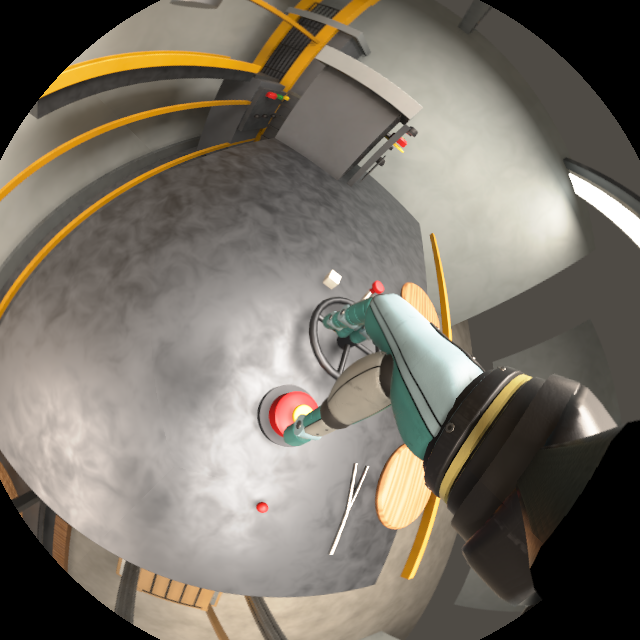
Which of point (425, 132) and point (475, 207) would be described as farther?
point (475, 207)

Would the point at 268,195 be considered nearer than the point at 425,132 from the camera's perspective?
Yes

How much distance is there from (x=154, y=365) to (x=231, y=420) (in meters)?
0.149

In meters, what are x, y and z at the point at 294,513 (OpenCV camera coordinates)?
(-0.045, 0.343, 0.271)

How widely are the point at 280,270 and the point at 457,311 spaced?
3273 mm

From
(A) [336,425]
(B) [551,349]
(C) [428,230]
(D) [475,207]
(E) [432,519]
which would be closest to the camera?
(A) [336,425]

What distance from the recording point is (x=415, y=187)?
72.68 inches

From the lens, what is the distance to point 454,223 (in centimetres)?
196.4

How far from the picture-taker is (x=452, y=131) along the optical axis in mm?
1217

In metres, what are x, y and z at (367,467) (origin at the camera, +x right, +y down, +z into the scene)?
(0.102, 0.316, 0.379)

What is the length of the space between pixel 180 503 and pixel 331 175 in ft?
3.864

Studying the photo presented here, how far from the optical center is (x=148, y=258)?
0.983 feet

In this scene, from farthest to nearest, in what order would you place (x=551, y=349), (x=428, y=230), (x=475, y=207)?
(x=551, y=349), (x=428, y=230), (x=475, y=207)

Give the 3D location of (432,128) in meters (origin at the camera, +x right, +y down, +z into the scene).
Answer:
(1.083, -1.843, 1.283)

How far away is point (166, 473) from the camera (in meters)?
0.200

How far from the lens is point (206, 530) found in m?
0.184

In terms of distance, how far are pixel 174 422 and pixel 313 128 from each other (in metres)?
1.096

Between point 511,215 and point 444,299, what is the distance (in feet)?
6.527

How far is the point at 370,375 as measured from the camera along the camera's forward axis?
3.73 inches

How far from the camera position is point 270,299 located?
423 millimetres

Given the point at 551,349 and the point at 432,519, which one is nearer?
the point at 432,519

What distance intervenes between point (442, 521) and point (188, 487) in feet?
10.224

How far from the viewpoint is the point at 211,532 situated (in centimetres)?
18.6
